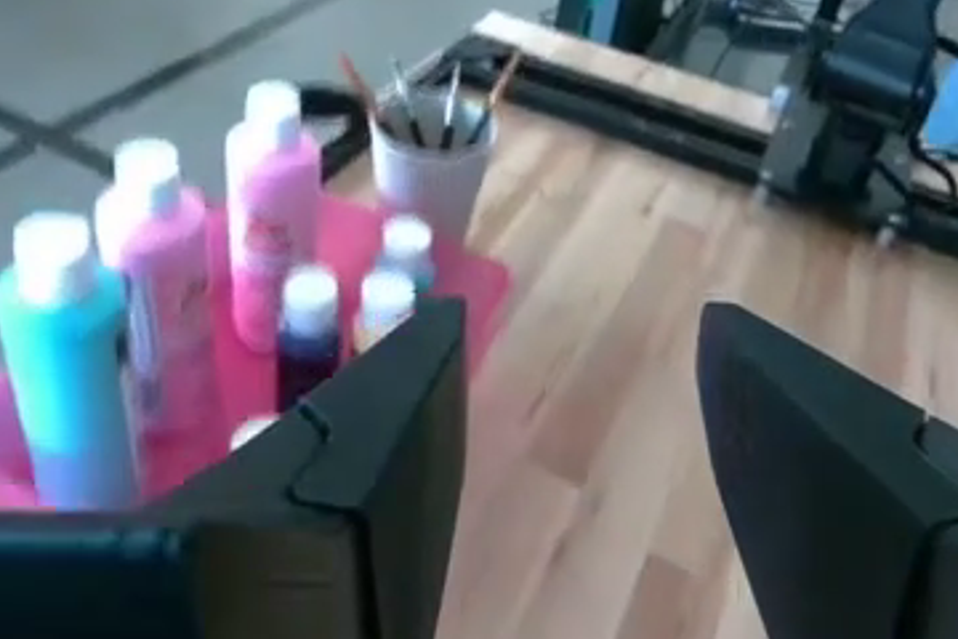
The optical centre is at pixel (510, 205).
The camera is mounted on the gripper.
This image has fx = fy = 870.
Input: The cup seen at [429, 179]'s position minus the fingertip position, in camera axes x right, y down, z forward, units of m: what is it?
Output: (-0.059, -0.034, 0.433)
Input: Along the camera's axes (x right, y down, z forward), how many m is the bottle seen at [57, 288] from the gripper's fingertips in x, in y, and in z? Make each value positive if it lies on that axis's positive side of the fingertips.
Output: (-0.187, 0.014, 0.226)
